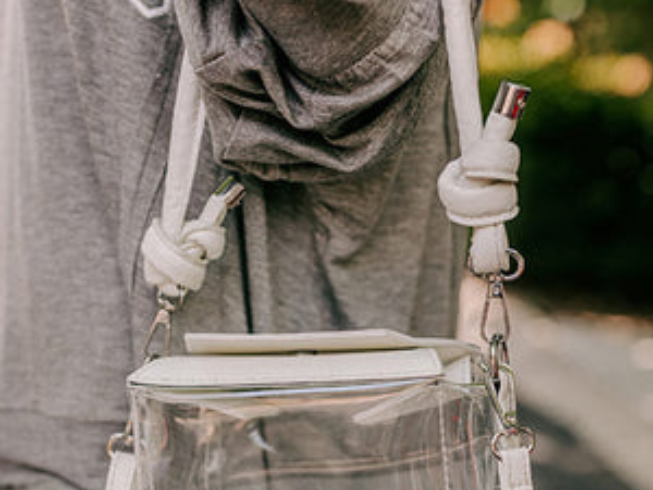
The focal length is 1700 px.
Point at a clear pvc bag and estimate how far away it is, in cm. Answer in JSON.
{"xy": [321, 475], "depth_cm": 93.9}
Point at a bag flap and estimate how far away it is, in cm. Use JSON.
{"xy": [286, 369], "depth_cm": 86.0}
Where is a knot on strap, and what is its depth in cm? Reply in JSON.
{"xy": [484, 194], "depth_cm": 84.0}
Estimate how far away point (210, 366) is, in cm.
86.6
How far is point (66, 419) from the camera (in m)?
0.981
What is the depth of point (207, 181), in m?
0.925
